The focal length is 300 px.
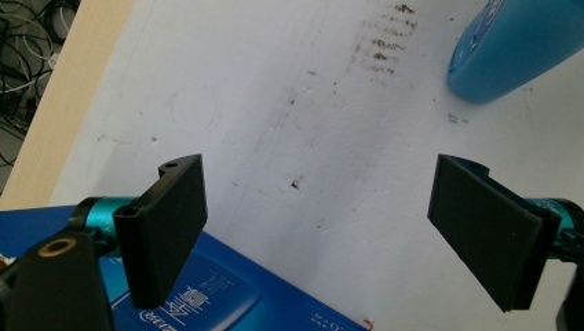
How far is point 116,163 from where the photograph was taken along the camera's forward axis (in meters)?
0.318

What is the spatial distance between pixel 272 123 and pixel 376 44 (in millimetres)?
116

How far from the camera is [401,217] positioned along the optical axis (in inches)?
9.97

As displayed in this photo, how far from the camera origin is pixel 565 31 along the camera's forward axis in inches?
5.01

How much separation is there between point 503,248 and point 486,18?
0.161 metres

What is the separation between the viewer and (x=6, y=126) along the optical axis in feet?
4.056

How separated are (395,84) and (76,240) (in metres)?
0.252

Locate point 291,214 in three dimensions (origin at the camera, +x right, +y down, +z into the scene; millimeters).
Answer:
(-1, 45, 274)

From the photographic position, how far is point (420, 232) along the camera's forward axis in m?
0.249

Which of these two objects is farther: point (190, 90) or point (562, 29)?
point (190, 90)

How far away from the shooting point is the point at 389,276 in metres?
0.254

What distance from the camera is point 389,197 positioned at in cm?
25.6

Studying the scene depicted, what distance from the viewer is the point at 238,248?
11.16 inches

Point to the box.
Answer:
(207, 295)

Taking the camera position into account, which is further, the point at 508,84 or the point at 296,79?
the point at 296,79

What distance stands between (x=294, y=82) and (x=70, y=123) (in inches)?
10.82

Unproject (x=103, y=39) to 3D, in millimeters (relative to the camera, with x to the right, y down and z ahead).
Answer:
(-218, -146, 343)

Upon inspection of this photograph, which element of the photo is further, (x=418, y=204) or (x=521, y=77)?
(x=418, y=204)
